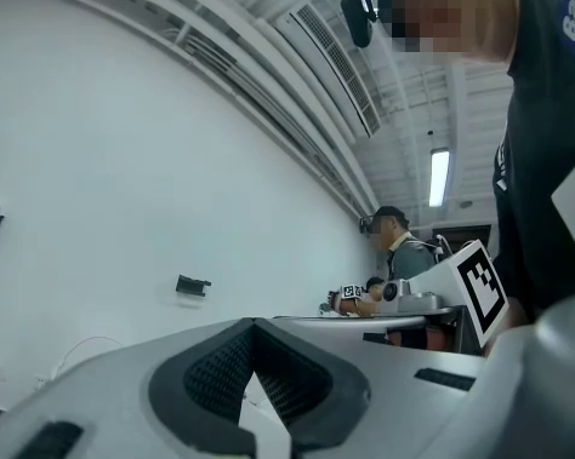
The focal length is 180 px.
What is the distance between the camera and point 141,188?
2.472 ft

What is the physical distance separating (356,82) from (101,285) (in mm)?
2106

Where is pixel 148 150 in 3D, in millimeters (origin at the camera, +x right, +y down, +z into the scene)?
(-748, -447, 783)

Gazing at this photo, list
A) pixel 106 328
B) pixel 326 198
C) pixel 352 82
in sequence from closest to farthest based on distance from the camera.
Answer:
pixel 106 328 → pixel 352 82 → pixel 326 198

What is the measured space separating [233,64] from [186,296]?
1665 millimetres

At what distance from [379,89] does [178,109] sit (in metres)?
1.661

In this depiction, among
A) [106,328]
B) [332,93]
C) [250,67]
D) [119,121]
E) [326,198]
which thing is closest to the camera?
[106,328]

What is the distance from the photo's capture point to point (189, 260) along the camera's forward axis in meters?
0.944

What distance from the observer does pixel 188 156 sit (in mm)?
982

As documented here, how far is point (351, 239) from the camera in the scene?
9.723 feet

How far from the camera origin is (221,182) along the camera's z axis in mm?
1165

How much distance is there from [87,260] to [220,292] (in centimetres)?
77.2

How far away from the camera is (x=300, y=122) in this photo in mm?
1487

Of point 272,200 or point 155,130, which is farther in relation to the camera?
point 272,200

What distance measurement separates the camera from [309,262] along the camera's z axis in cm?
193.1

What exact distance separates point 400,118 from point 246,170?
163.3cm

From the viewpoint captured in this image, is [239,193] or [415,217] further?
[415,217]

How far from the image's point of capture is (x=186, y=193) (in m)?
0.959

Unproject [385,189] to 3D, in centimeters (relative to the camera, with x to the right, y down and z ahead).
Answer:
(152.1, -60.8, 273.8)

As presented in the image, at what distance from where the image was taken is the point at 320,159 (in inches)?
81.37

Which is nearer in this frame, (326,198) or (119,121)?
(119,121)

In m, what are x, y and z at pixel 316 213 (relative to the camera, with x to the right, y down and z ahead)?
(0.328, -0.180, 2.120)

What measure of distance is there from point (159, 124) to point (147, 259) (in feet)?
2.641
